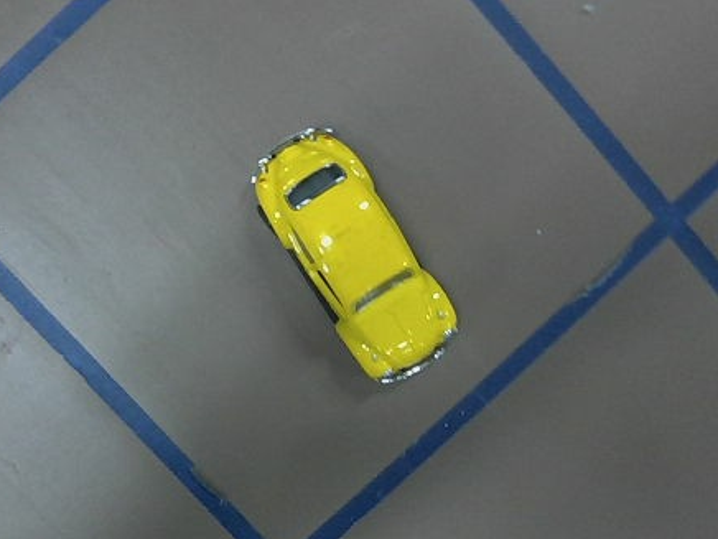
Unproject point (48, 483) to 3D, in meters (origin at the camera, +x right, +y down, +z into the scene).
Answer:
(-0.139, 0.096, 0.329)

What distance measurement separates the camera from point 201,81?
0.333 meters

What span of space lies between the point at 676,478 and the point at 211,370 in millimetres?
223

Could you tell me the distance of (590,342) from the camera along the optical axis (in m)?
0.358

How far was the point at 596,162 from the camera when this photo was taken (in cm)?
35.6

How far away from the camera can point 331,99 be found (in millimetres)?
341

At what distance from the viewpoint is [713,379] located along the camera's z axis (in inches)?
14.40

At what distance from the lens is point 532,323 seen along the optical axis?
35.5 cm

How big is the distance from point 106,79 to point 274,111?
0.073 m

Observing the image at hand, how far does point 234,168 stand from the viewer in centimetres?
33.6

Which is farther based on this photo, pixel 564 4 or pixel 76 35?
pixel 564 4

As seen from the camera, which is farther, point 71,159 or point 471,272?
point 471,272

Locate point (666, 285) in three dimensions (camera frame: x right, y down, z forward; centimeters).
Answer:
(14.0, 0.8, 36.2)

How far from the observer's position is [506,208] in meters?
0.352

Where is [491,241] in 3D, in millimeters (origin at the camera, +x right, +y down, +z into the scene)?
(59, -12, 352)

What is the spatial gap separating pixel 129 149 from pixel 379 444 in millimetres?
173

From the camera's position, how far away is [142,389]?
0.333 m

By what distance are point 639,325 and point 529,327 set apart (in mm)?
51

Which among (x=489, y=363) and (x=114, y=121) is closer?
(x=114, y=121)

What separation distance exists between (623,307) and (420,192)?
0.108m

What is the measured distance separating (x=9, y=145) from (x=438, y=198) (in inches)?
7.45
